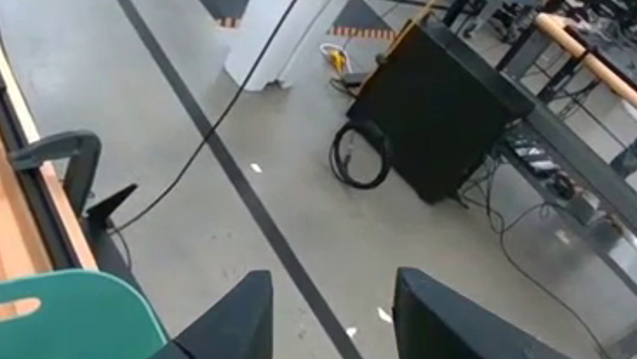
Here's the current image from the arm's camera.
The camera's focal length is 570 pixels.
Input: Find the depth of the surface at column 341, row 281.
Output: 1.94 meters
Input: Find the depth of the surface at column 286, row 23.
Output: 2.28 meters
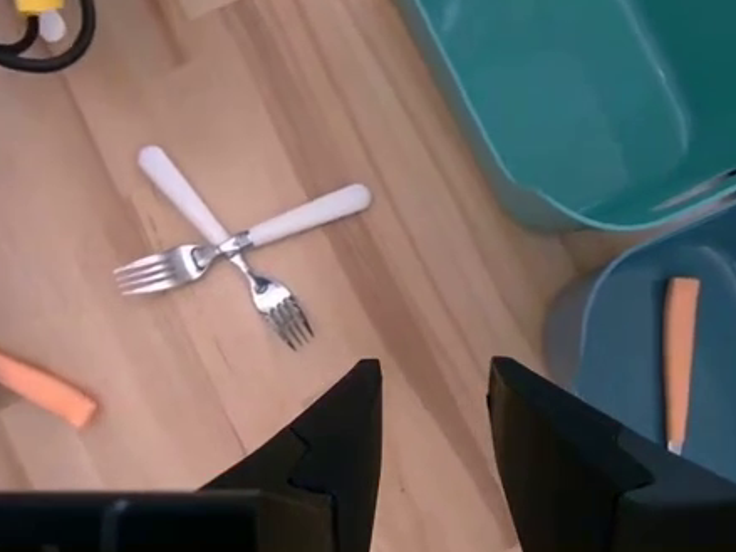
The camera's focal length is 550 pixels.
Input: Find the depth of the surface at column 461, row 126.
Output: 0.36 meters
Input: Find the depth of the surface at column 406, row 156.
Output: 0.38 meters
